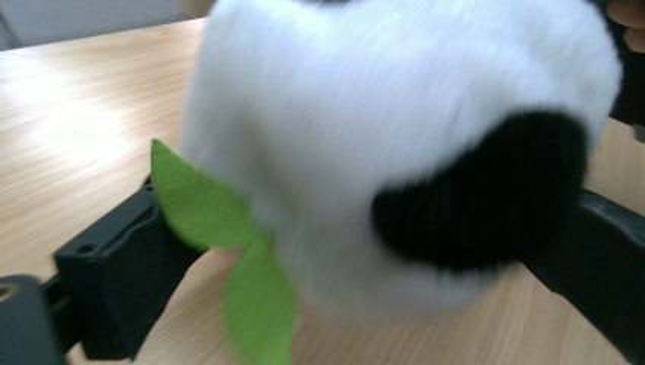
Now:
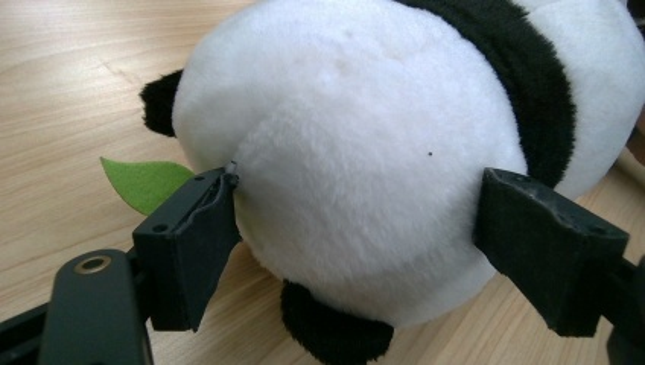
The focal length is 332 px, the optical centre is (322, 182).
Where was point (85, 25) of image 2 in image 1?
[42, 97]
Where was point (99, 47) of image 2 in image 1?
[56, 114]
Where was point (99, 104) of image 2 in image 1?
[57, 161]
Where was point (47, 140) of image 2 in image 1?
[10, 199]
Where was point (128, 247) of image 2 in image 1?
hidden
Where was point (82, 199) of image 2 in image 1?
[44, 244]
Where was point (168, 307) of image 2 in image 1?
on the gripper
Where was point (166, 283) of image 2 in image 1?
on the gripper
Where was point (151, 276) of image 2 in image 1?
on the gripper
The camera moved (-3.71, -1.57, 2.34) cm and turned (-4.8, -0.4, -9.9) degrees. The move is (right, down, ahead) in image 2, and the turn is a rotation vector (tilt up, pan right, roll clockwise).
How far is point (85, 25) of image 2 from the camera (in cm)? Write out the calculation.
In image 1: (42, 97)
Lens distortion: small
With the camera's turn undone = (42, 97) rotated by (4.8, 0.4, 9.9) degrees = (59, 19)
Shift in x = 59 − 85 = -26 px
Pixels from centre = 59 − 322 = -263 px
Depth = (focal length × move right − pixels from centre × move ahead) / shift = (332 × (-3.71) − (-263) × 2.34) / (-26) = (-1231.72 − (-615.42)) / (-26) = -616.3 / (-26) = 23.7 cm
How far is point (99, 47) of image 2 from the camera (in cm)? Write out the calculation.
In image 1: (56, 114)
Lens distortion: small
With the camera's turn undone = (56, 114) rotated by (4.8, 0.4, 9.9) degrees = (71, 39)
Shift in x = 71 − 99 = -28 px
Pixels from centre = 71 − 322 = -251 px
Depth = (focal length × move right − pixels from centre × move ahead) / shift = (332 × (-3.71) − (-251) × 2.34) / (-28) = (-1231.72 − (-587.34)) / (-28) = -644.38 / (-28) = 23.0 cm
